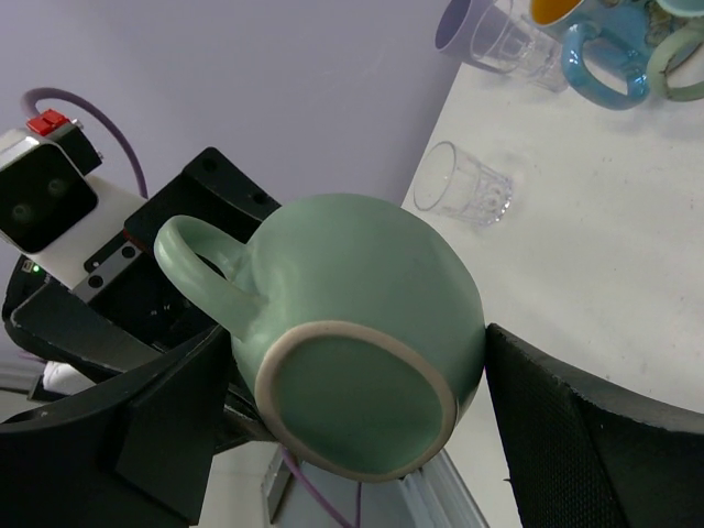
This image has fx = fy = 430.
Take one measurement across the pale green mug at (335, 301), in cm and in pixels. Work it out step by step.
True size: about 8.0 cm
Opposite edges: (275, 211), (437, 452)
Size in pixels = sqrt((437 - 275)^2 + (452 - 211)^2) = 290 px
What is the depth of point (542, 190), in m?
0.454
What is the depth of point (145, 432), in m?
0.086
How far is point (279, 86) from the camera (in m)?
0.672
